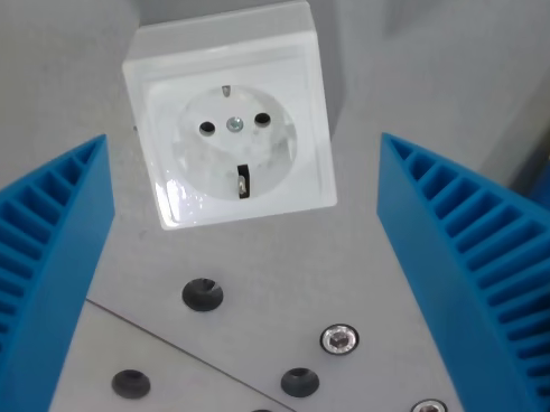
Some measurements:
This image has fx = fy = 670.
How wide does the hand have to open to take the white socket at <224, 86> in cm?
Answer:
6.1
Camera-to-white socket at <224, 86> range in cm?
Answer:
21.8
